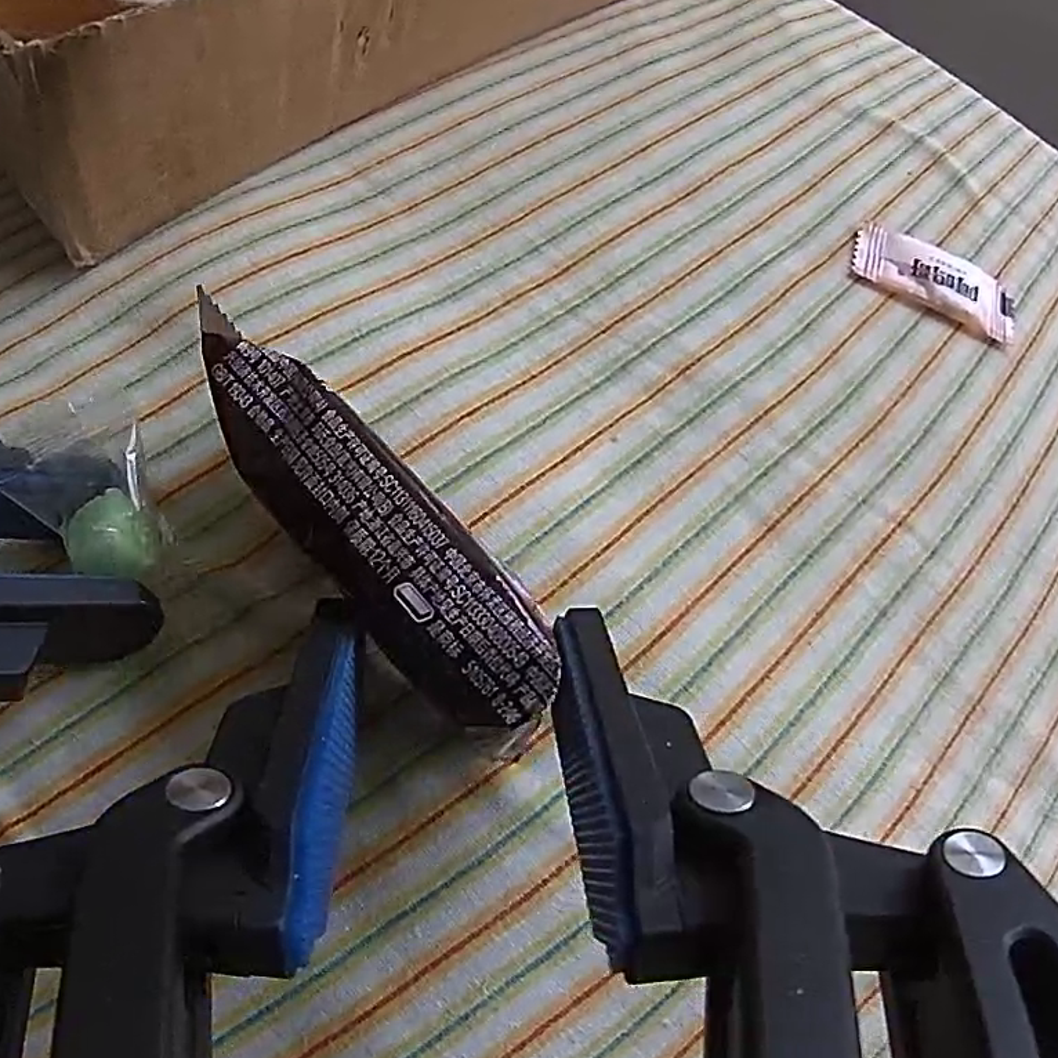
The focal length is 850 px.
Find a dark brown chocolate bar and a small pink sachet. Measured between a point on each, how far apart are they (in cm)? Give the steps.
Dark brown chocolate bar: pixel (369, 529), depth: about 11.0 cm
Small pink sachet: pixel (935, 285), depth: about 18.8 cm
Gap in the image plane: about 14.2 cm
Depth gap = 18.8 - 11.0 = 7.8 cm
Distance = sqrt(gap in the image plane^2 + depth gap^2) = sqrt(14.2^2 + 7.8^2) = 16.2 cm
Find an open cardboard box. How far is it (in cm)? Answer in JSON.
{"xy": [334, 11], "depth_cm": 17.8}
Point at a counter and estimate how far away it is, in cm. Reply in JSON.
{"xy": [928, 647], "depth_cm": 13.8}
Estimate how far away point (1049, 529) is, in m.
0.152
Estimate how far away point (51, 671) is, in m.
0.131
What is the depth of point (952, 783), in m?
0.122
